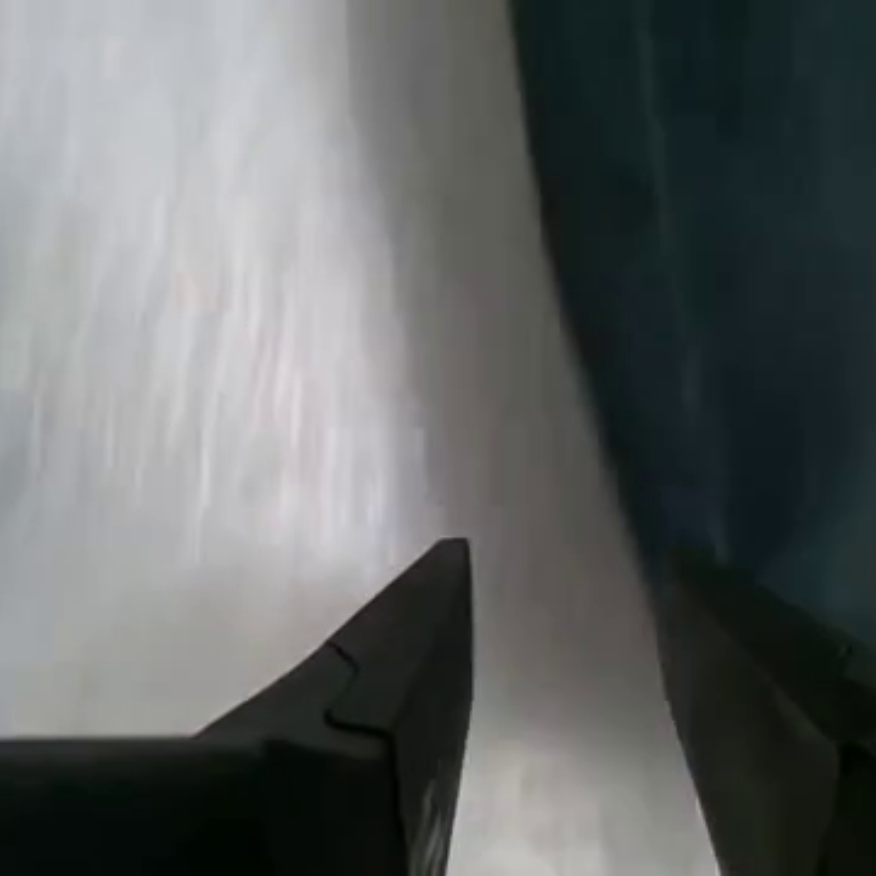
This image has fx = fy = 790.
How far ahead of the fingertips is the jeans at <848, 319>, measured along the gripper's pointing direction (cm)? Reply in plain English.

The remaining forward travel before the fingers are even with the jeans at <848, 319> is 6.9 cm.

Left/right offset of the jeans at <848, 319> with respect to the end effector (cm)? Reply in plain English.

Relative to the jaws, the side-to-side position of the jeans at <848, 319> is 6.6 cm right.

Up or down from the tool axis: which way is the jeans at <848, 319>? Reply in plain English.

To aim directly at the jeans at <848, 319>, the end effector must shift, in its own frame, up.

